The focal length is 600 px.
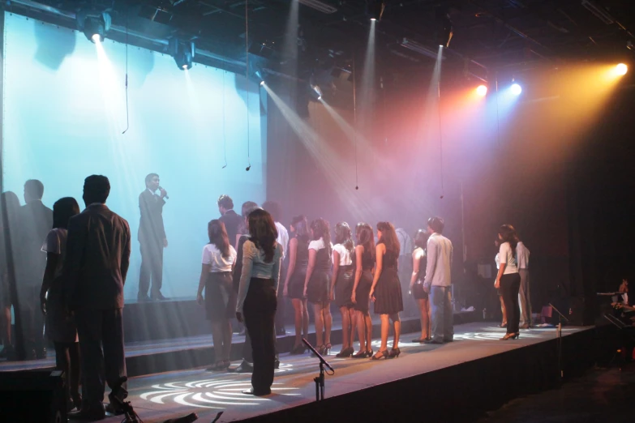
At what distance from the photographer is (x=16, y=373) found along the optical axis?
313cm

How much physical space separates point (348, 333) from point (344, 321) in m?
0.17

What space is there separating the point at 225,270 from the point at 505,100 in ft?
31.9

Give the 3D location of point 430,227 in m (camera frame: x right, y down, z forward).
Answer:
(1.46, 0.21, 7.80)

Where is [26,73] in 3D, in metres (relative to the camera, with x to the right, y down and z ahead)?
(-3.73, -1.77, 7.70)

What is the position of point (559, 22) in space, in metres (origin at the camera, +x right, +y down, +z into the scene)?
(4.32, -3.38, 10.74)

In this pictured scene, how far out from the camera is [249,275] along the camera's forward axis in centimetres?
466

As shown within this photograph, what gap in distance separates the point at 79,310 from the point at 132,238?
15.6 ft

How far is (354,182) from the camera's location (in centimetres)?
1269

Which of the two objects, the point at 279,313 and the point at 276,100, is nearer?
the point at 279,313

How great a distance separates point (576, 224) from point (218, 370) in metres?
7.71

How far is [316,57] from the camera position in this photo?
35.2ft

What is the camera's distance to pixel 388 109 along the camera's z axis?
13.5 metres

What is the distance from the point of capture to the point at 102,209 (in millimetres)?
4055

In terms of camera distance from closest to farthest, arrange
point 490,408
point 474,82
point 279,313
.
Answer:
point 490,408 < point 279,313 < point 474,82

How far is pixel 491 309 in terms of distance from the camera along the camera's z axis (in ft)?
37.6

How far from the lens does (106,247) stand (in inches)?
158

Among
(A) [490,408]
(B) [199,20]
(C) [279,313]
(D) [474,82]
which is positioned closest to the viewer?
(A) [490,408]

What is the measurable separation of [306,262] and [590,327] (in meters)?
5.12

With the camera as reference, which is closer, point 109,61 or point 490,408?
point 490,408

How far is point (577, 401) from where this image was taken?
21.5ft

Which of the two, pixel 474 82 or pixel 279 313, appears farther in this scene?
pixel 474 82

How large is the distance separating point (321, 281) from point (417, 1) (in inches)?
192
